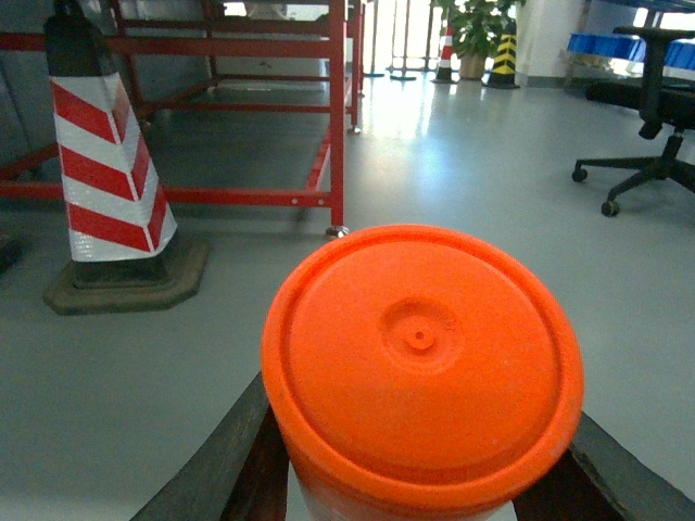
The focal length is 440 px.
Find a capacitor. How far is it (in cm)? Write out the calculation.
Pixel: (422, 364)
Endpoints: (261, 372), (582, 372)
Size in pixels = 582 − 261 = 321 px
Real size ≈ 4.7 cm
Distance from the camera = focal length × real size / size in pixels = 440 × 4.7 / 321 = 6.4 cm
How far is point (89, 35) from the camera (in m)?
0.899
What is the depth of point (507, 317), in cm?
6.5
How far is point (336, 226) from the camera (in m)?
1.422
